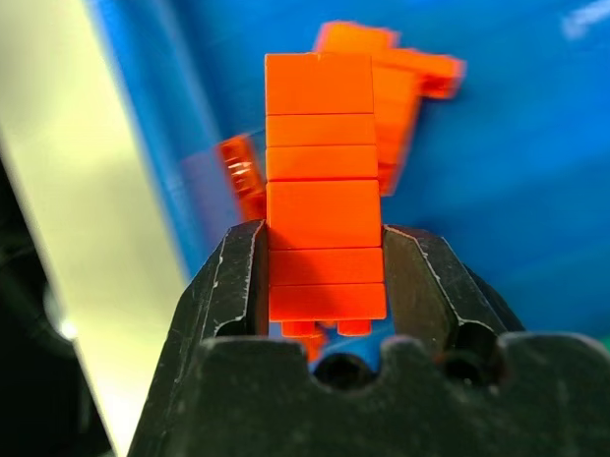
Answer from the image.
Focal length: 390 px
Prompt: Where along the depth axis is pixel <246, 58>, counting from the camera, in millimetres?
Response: 175 millimetres

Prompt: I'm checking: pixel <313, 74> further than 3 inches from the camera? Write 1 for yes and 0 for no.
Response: 1

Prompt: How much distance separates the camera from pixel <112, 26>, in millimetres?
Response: 120 millimetres

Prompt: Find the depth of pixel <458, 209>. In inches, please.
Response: 6.2 inches

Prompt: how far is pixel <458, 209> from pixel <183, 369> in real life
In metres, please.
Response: 0.131 metres

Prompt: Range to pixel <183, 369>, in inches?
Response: 2.4 inches

